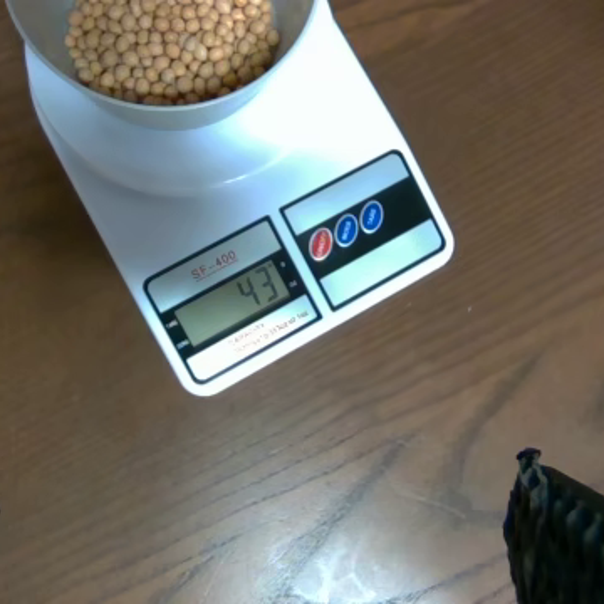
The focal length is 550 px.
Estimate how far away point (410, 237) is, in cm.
26.8
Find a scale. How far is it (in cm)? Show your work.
Pixel: (200, 218)
Edge pixels: (99, 231), (371, 86)
Apparent span = √((371 - 99)² + (231 - 86)²) = 308 px
Physical span ≈ 15.0 cm
Depth = focal length × physical span / apparent span = 550 × 15.0 / 308 = 26.8 cm
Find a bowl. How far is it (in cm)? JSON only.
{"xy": [161, 114], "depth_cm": 20.8}
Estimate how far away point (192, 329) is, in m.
0.253
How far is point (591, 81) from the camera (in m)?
0.305
